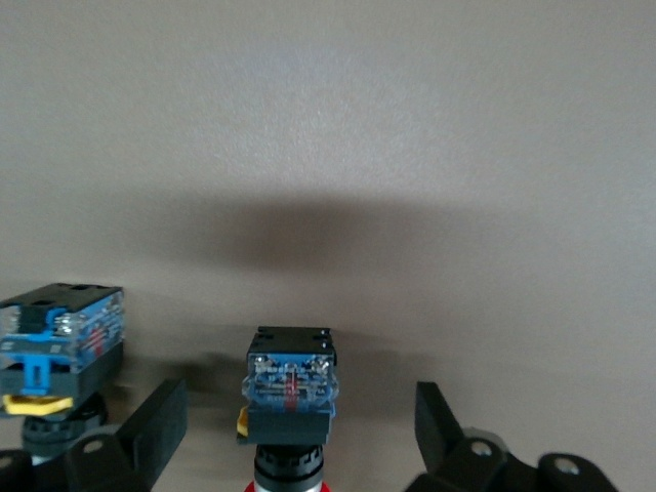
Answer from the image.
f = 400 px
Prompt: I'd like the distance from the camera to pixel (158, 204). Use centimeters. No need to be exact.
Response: 17 cm

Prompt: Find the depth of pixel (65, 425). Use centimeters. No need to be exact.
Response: 15 cm

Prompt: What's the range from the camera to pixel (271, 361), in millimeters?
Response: 147 mm

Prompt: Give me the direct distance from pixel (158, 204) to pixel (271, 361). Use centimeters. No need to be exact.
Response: 8 cm

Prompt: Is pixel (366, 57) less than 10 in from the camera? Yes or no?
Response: yes

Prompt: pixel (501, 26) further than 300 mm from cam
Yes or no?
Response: no

